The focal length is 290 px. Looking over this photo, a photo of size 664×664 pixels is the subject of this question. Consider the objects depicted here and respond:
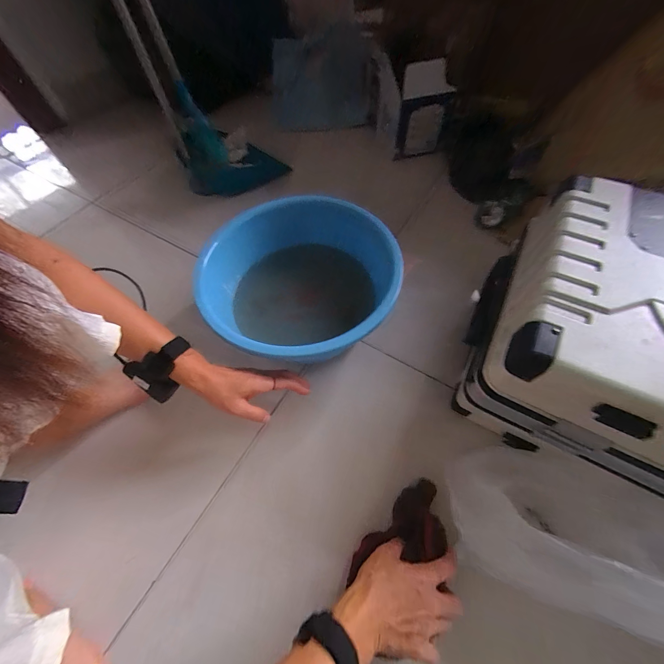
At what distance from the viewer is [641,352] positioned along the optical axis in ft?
0.95

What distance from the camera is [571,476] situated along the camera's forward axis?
1.325 ft

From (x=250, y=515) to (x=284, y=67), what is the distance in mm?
1239

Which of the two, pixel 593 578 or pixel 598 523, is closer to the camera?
pixel 593 578

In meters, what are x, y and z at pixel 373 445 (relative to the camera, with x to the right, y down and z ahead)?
(0.071, 0.193, 0.492)

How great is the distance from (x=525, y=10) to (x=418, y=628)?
2.610 feet

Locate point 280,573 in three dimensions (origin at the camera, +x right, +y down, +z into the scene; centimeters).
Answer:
(-7.8, 36.1, 43.3)

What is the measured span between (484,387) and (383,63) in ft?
2.65

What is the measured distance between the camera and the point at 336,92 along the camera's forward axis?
35.53 inches

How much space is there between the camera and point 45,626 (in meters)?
0.18

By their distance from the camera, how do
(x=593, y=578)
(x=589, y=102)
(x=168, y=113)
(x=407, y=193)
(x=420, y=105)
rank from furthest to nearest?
(x=407, y=193) > (x=420, y=105) > (x=168, y=113) > (x=589, y=102) > (x=593, y=578)

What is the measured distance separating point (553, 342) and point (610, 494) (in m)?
0.26

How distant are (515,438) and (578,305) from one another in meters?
0.23

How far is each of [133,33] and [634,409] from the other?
980 mm

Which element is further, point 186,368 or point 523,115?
point 523,115

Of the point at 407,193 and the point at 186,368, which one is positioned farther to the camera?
the point at 407,193

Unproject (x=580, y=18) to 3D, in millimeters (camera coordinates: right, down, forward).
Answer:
(315, -398, 367)

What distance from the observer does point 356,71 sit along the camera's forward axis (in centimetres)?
80.2

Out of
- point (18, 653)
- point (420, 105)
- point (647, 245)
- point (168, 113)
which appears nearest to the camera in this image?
point (18, 653)

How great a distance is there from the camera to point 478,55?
1.873ft

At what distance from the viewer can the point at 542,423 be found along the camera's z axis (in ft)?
1.17

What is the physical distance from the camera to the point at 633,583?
275 millimetres

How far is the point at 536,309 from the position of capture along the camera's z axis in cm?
32.4
